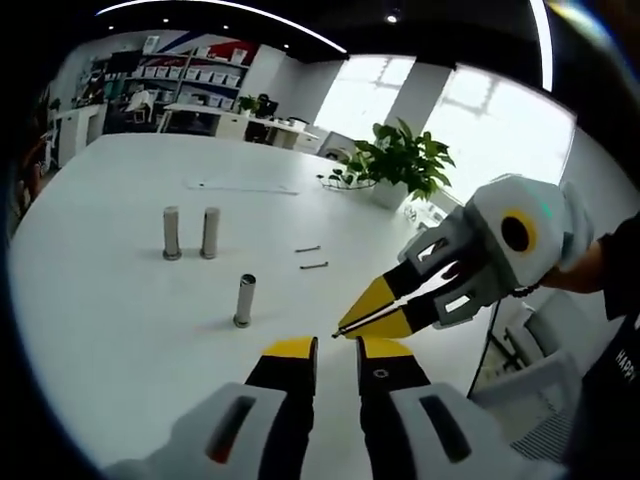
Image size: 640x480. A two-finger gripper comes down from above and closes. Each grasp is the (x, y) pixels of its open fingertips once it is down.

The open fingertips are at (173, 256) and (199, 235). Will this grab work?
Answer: No

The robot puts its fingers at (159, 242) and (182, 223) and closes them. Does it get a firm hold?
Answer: Yes

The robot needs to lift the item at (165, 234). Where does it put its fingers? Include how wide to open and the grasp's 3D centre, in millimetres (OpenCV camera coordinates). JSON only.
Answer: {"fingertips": [[156, 233], [186, 231]], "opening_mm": 41, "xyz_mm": [-192, -13, 199]}

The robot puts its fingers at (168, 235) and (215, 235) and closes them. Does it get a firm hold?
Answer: No

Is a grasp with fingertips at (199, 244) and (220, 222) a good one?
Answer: Yes

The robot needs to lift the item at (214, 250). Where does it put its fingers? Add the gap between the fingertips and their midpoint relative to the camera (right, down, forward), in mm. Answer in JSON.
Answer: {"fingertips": [[194, 231], [225, 234]], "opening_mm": 41, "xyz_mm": [-151, -13, 231]}

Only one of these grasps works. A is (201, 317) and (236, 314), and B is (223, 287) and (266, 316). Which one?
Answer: B

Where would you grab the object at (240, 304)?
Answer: [[225, 288], [265, 314]]

